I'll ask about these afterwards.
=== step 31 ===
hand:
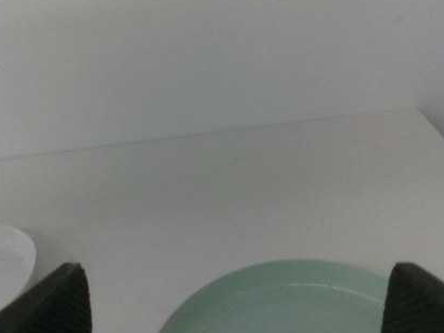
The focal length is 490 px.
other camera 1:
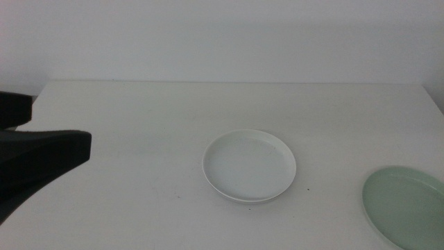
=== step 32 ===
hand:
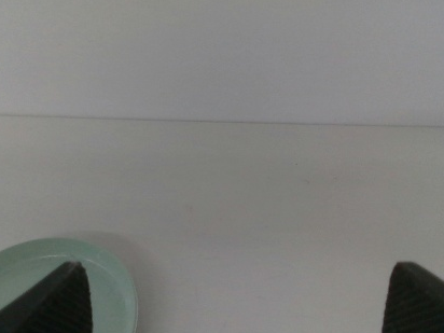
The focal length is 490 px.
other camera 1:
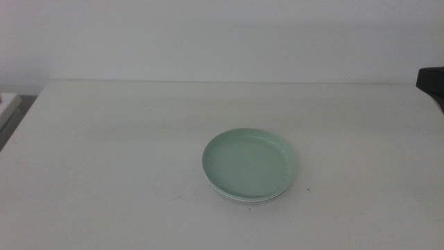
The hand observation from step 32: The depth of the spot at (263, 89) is 56.9 centimetres.
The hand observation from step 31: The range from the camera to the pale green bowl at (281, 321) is 33.3 centimetres.
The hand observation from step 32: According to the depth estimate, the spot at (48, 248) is 48.4 centimetres from the camera.
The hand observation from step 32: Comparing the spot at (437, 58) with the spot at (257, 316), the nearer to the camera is the spot at (257, 316).
